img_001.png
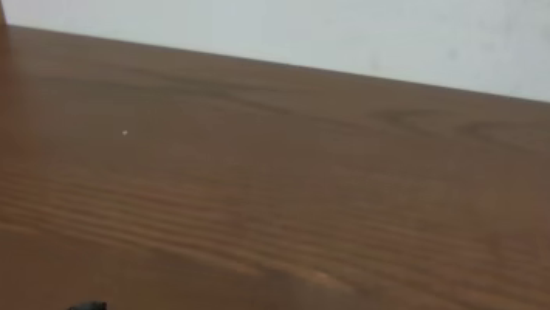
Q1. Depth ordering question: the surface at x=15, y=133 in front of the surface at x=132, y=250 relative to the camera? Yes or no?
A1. No

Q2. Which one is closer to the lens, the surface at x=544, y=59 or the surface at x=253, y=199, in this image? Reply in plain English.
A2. Should be the surface at x=253, y=199.

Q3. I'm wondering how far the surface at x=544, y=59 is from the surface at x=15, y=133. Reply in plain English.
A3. About 55.2 cm, straight-line.

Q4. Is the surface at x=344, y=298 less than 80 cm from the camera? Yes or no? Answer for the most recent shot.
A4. Yes

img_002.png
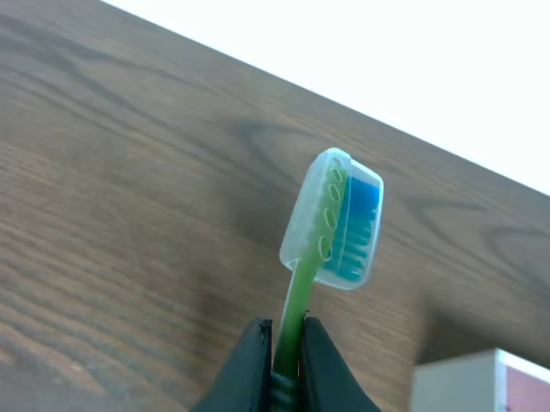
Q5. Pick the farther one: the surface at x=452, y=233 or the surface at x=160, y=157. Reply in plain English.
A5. The surface at x=452, y=233, I'd say.

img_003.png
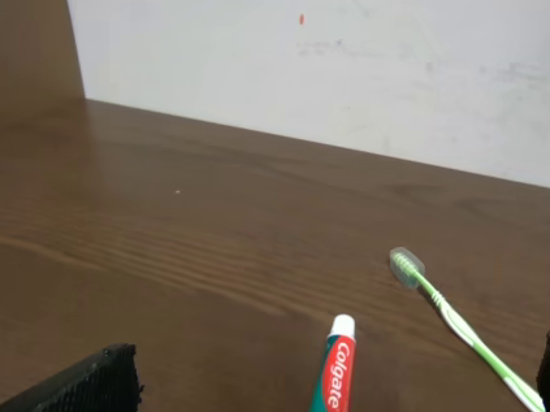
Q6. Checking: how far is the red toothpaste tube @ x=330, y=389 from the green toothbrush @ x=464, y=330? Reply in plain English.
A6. ~12.4 cm

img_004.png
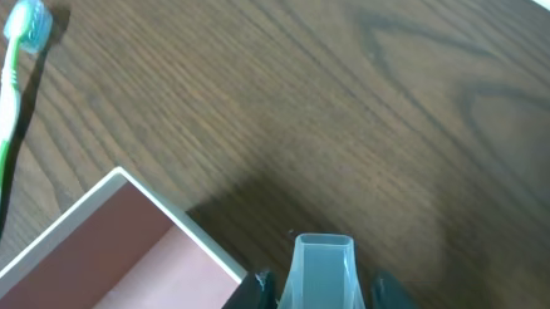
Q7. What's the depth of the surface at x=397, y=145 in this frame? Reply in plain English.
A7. About 26.7 cm from the camera.

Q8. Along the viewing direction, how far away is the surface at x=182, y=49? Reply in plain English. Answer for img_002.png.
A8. About 41.4 cm from the camera.

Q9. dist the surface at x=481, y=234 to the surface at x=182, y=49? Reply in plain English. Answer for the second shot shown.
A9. Around 38.6 cm.

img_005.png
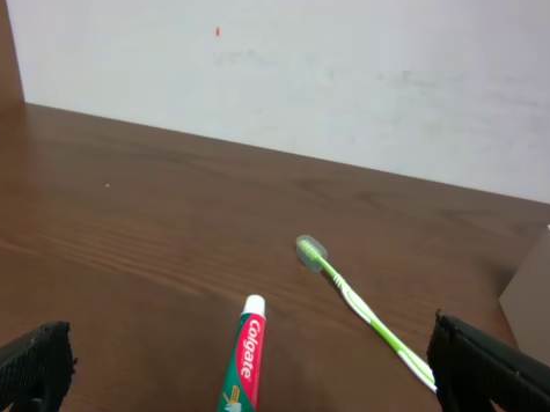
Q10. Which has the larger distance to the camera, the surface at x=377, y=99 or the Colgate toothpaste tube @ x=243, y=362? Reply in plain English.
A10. The surface at x=377, y=99 is farther.

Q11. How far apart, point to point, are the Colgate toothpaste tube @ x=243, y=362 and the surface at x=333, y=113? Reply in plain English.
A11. About 42.5 cm.

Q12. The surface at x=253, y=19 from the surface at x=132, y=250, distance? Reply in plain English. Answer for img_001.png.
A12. Roughly 35.6 cm.

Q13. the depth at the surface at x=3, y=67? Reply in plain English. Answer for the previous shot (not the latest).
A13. Around 32.1 cm.

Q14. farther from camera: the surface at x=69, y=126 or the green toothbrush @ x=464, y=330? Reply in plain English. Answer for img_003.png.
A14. The surface at x=69, y=126, it's more distant.

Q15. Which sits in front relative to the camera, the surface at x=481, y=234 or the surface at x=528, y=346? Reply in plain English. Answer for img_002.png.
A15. The closer one is the surface at x=528, y=346.

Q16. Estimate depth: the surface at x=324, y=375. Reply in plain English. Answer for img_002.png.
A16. Looks like 6.6 cm.

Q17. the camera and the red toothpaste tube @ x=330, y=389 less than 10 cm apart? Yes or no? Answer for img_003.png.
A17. No

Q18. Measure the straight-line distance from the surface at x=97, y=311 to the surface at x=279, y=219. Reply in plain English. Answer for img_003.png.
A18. About 19.5 cm apart.

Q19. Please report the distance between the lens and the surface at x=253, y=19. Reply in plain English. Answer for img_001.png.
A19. The depth is 61.9 cm.

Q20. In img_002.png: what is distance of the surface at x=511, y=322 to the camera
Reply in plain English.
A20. 35.2 cm from the camera.

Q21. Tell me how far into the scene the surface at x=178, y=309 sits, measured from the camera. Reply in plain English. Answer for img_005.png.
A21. The camera is 30.8 cm from the surface at x=178, y=309.

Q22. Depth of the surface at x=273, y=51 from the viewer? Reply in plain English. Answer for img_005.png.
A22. Its depth is about 55.0 cm.

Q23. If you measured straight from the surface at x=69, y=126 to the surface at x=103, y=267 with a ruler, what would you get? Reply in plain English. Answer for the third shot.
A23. Close to 34.2 cm.

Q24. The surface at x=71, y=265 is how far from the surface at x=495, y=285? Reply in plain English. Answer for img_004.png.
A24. approx 22.9 cm

